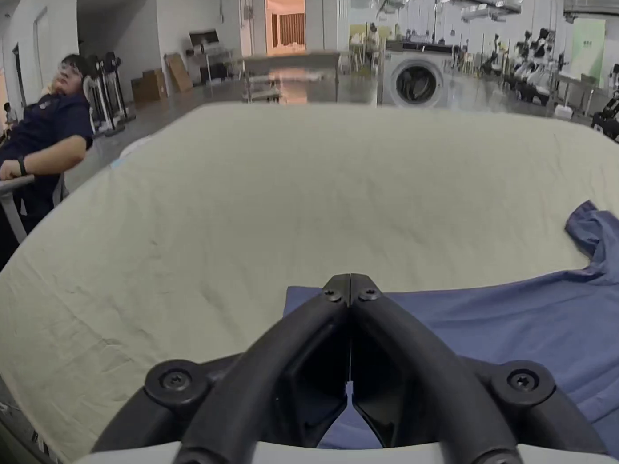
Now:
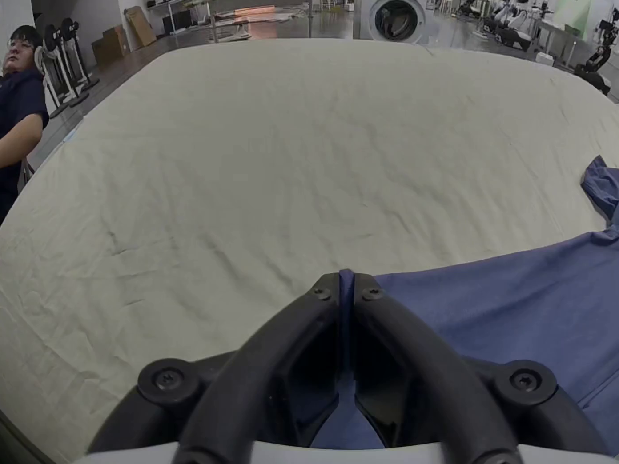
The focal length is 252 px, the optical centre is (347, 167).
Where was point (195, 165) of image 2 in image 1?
[227, 202]
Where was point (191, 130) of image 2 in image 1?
[225, 174]
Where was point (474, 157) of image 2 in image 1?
[458, 208]
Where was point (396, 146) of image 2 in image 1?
[390, 198]
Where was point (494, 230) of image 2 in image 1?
[465, 267]
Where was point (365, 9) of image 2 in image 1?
[387, 74]
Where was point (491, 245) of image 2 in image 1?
[461, 278]
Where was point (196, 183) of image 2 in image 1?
[227, 215]
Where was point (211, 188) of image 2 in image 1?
[238, 220]
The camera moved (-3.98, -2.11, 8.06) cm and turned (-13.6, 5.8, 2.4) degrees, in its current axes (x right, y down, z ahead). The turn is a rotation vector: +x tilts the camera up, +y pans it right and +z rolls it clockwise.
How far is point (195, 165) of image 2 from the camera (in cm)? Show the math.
Same point in image 1: (227, 202)
Lens distortion: too large to triangulate
Estimated depth ≈ 30.7 cm
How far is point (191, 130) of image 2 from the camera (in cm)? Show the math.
Same point in image 1: (225, 174)
Lens distortion: too large to triangulate
Estimated depth ≈ 36.8 cm
